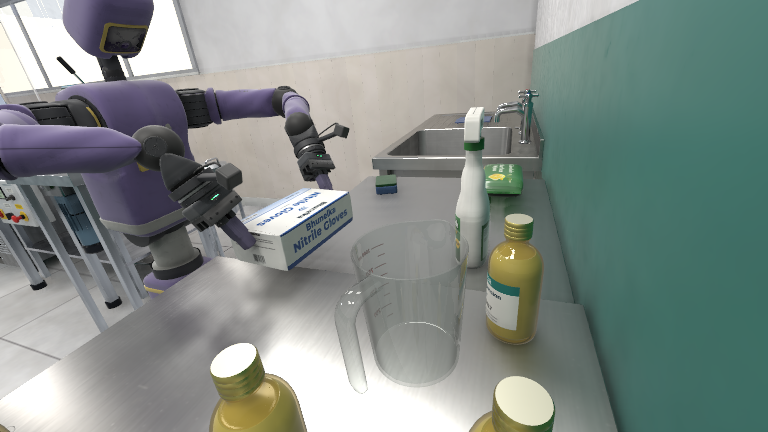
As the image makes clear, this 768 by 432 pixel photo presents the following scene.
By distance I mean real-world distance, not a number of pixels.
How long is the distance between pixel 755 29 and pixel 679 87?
74 mm

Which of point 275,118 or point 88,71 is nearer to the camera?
point 275,118

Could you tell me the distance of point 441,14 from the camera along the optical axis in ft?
7.414

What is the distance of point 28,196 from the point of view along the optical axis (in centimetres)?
152.3

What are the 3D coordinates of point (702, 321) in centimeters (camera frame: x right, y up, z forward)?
(18.0, -6.0, 18.6)

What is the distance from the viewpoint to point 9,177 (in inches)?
15.40

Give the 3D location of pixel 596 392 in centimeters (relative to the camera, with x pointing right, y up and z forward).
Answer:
(21.1, -17.5, 32.6)

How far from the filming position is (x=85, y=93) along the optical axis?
0.622 metres

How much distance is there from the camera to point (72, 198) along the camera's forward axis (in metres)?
1.731

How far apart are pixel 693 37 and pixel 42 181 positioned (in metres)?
2.018

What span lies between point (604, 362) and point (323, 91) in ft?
9.213

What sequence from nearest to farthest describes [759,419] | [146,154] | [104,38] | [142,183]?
[759,419], [146,154], [104,38], [142,183]

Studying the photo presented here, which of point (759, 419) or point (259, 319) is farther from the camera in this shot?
point (259, 319)

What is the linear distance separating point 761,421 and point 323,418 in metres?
0.312

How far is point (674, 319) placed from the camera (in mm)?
215

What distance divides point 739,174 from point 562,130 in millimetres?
631

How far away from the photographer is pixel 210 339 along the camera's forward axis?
44.5 centimetres

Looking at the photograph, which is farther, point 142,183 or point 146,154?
point 142,183

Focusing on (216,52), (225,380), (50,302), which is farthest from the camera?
(216,52)

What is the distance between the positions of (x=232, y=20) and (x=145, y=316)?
307.8 cm

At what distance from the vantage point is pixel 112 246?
1.477 meters

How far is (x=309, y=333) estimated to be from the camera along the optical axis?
1.437 ft

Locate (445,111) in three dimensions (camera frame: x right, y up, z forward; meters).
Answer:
(0.469, 0.798, 2.501)
